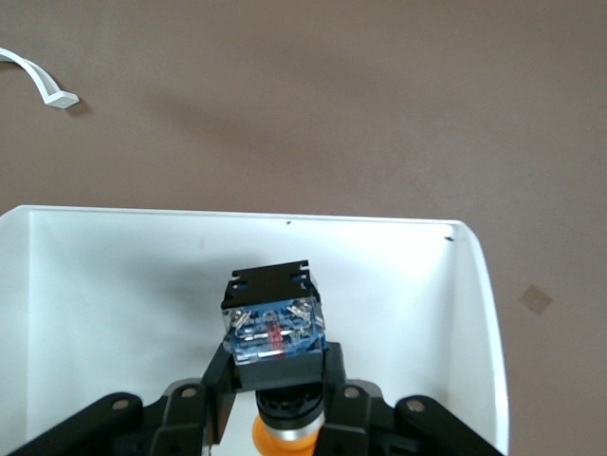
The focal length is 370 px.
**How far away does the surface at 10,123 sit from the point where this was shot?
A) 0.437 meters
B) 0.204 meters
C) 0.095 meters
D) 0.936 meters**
A

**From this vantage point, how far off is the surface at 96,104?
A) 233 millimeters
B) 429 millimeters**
B

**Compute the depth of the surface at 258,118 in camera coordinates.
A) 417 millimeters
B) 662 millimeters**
A

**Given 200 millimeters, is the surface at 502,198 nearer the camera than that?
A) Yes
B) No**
B

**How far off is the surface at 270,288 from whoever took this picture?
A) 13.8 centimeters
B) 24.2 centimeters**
A

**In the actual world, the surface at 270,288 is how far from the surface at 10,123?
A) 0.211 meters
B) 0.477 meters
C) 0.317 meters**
B

